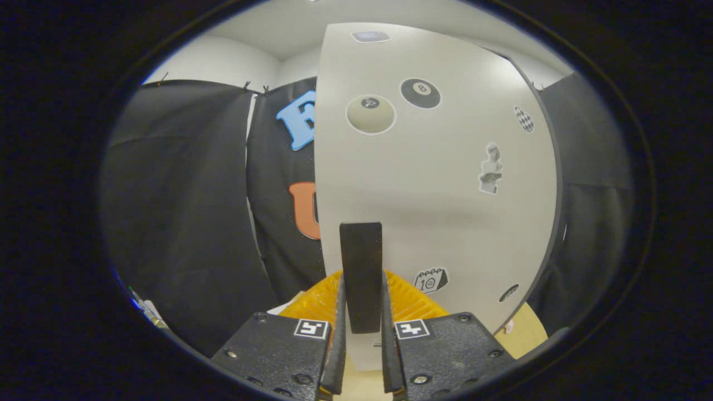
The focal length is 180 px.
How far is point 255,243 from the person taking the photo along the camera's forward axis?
90.6 centimetres

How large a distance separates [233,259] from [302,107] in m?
1.03

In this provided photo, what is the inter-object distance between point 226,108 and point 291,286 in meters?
1.27

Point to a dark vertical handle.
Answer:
[360, 273]

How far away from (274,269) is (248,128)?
1.00 meters

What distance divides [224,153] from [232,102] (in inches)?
14.93

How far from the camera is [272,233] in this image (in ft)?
2.87

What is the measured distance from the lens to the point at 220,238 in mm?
675

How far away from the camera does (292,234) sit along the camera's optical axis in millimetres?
861

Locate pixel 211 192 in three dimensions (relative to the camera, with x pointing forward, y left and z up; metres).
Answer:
(0.639, 0.732, 0.058)

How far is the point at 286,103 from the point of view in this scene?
0.83m

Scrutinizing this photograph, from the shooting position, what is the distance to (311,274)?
2.836 ft

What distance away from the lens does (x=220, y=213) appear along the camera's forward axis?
0.69 m

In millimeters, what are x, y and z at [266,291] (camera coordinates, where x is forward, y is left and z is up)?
(882, 603, -641)

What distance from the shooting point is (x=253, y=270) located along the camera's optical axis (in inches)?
32.90

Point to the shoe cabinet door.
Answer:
(440,189)
